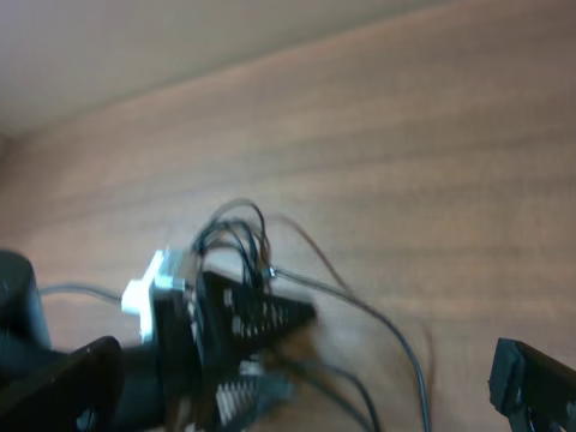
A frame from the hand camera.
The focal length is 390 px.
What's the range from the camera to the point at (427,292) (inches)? About 12.1 inches
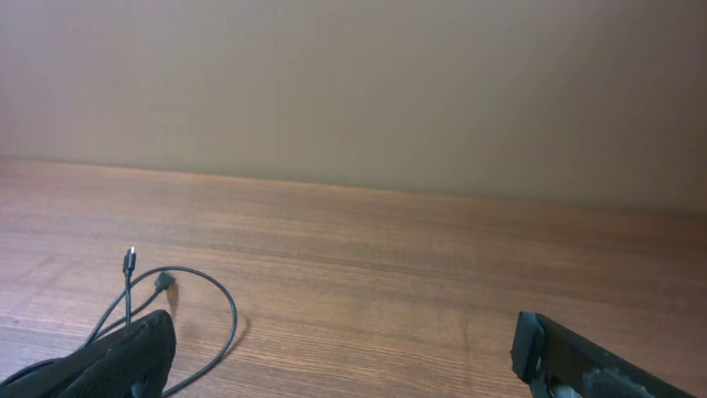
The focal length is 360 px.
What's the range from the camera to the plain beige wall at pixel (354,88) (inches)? About 22.6 inches
